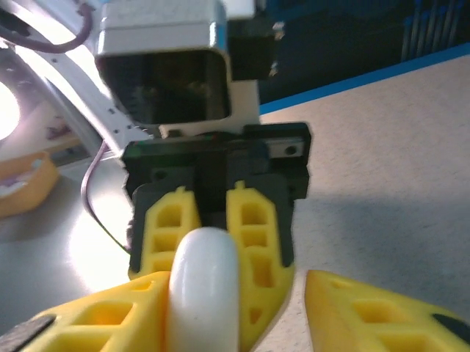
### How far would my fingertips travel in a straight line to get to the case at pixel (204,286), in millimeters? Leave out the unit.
20

